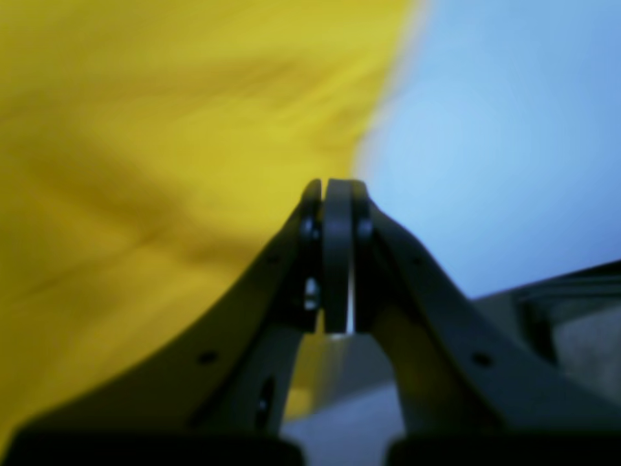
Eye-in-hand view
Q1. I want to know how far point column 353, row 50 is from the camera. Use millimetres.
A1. About 213 millimetres

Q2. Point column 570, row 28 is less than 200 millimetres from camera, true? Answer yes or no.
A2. No

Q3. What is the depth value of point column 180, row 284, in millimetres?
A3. About 171 millimetres

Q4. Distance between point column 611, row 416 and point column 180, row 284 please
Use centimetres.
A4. About 16.1 centimetres

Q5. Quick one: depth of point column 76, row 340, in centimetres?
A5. About 15.9 centimetres

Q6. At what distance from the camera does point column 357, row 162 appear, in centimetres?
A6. About 20.2 centimetres

